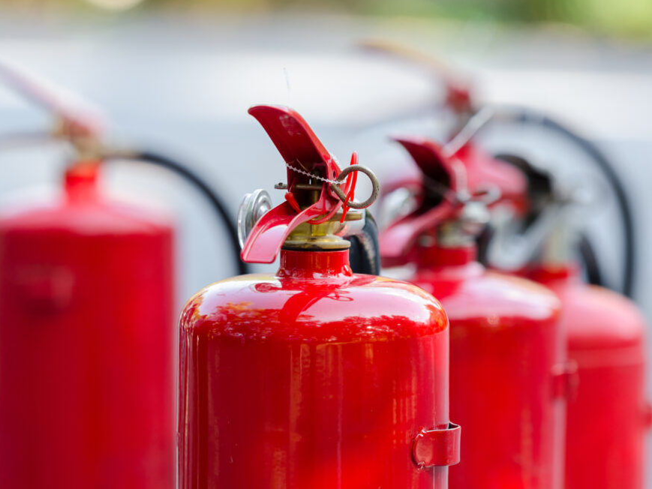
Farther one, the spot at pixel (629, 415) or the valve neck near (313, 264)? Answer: spot at pixel (629, 415)
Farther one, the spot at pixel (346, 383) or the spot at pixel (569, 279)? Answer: spot at pixel (569, 279)
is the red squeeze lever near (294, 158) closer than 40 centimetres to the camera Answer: no
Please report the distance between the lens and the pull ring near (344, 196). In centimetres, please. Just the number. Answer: 84.7
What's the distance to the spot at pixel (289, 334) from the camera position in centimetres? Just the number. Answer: 80.6
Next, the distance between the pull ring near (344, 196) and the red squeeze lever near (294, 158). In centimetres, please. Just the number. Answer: 3.4
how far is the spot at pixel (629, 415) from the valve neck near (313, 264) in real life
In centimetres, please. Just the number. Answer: 37.6
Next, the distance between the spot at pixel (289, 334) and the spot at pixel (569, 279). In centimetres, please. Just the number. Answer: 41.2
